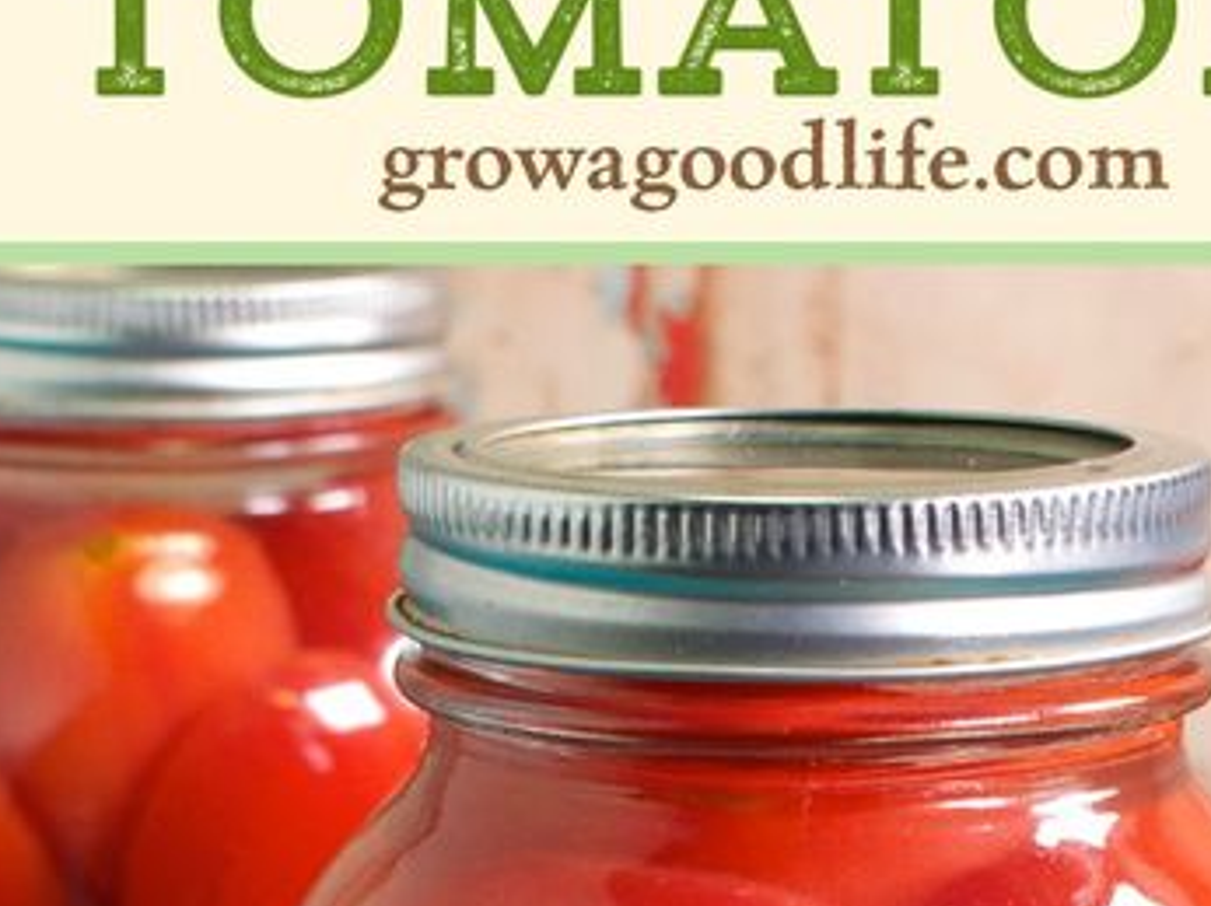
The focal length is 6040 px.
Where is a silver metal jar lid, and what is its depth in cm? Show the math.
Location: (806, 547)
Edge pixels: (407, 547), (1205, 547)
Span in the image = 1205 - 407 = 798 px
Real span ≈ 7.0 cm
Distance from the camera = focal length × real span / span in the image = 6040 × 7.0 / 798 = 53.0 cm
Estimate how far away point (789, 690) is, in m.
0.526
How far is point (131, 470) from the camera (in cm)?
69.4
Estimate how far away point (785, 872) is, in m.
0.532
